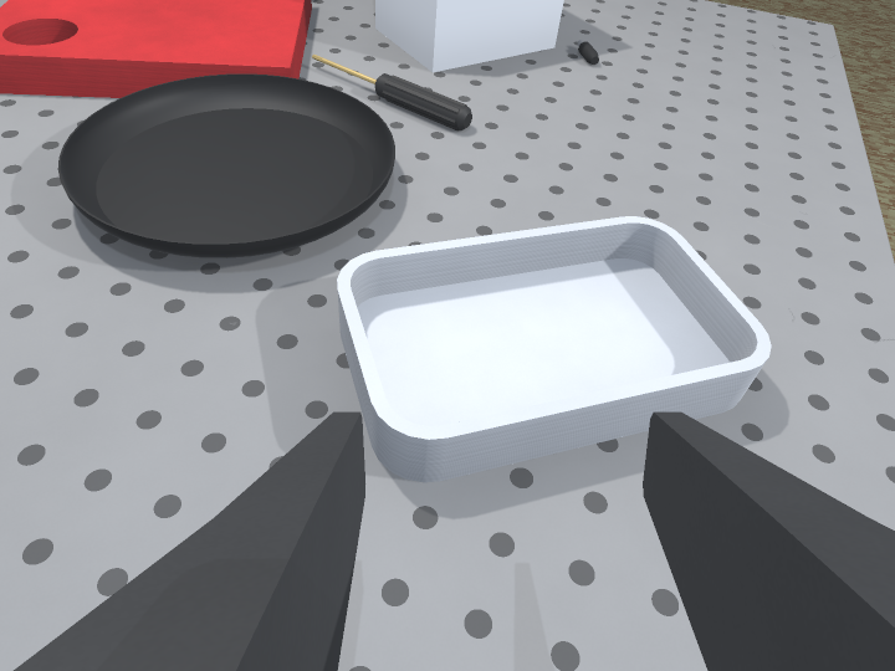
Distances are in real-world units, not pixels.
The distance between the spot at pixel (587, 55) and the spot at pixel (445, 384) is 37.8 cm.
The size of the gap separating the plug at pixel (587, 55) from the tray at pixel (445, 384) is 25.3 cm.
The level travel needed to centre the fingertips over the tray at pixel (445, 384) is 14.5 cm.
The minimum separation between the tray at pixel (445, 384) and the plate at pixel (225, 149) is 3.6 cm.
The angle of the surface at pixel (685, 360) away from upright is 90 degrees.
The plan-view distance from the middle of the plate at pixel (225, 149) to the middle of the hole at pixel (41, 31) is 20.0 cm.
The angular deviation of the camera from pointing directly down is 44 degrees.
